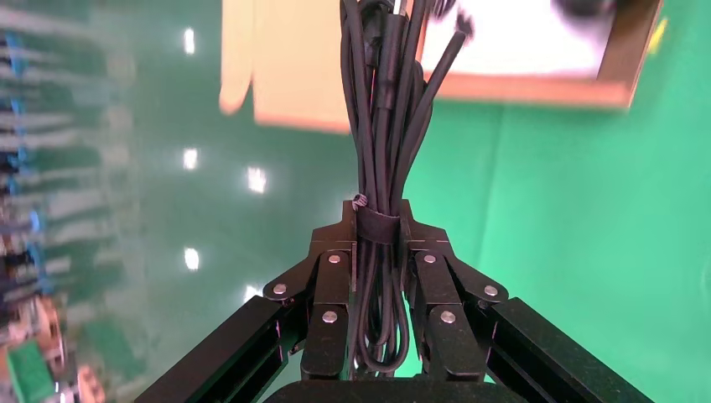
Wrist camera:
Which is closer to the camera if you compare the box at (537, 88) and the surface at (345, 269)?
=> Pretty sure it's the surface at (345, 269).
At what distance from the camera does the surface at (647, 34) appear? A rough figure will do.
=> I'd estimate 23 cm.
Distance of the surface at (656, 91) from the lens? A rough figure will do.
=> It's 24 cm away.
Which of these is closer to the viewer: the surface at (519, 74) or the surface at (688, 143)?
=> Should be the surface at (688, 143).
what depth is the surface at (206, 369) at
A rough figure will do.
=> The camera is 8 cm from the surface at (206, 369).
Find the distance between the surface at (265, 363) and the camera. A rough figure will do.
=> About 10 cm.
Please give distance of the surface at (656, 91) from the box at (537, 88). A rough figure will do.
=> ~7 cm
